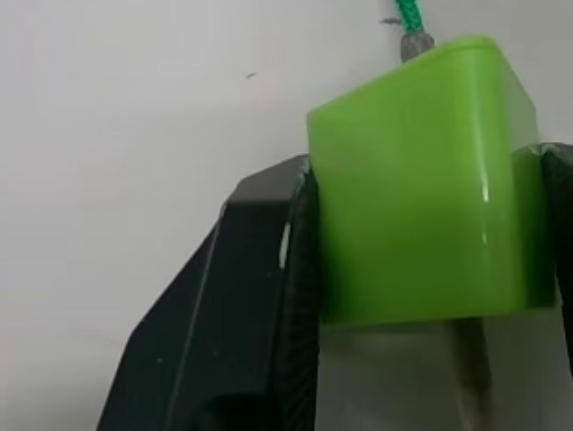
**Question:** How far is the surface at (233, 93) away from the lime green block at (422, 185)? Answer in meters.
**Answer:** Approximately 0.035 meters

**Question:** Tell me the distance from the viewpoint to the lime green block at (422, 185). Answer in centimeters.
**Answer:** Approximately 8.0 centimeters

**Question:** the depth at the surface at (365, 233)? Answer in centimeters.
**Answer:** Approximately 8.5 centimeters

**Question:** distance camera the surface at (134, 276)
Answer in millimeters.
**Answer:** Approximately 99 millimeters

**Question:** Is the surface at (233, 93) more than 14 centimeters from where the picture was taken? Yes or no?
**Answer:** No

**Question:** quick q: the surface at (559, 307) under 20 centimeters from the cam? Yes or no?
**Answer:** Yes

